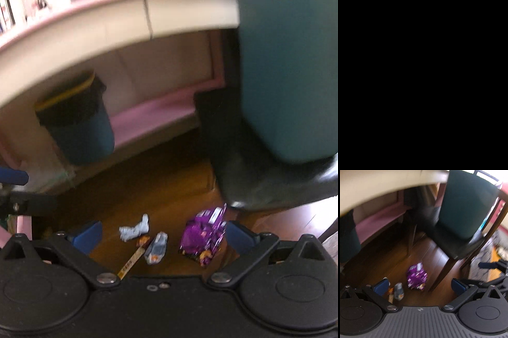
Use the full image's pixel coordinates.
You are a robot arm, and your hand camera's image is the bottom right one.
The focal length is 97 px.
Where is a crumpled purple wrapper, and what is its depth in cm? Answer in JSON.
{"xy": [416, 276], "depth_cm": 68.1}
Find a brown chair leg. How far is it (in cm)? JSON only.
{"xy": [442, 273], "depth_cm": 49.8}
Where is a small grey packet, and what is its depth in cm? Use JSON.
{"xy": [398, 290], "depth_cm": 62.4}
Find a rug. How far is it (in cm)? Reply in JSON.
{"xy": [477, 273], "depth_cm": 48.7}
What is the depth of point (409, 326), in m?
0.041
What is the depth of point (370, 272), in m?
0.711
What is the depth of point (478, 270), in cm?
49.6
